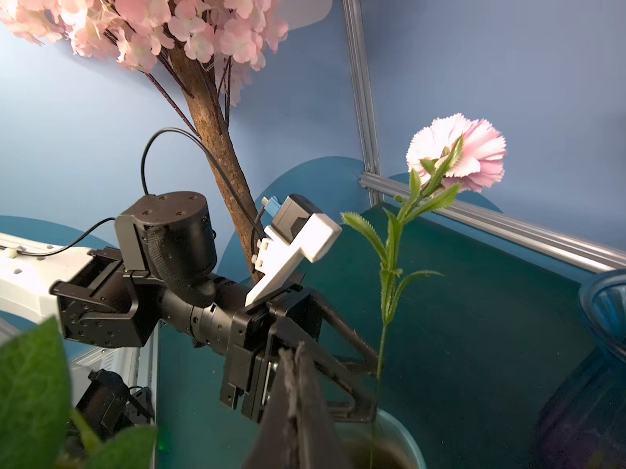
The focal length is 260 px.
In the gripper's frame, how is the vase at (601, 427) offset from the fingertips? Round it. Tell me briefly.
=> It's 28 centimeters right, 17 centimeters down and 7 centimeters forward.
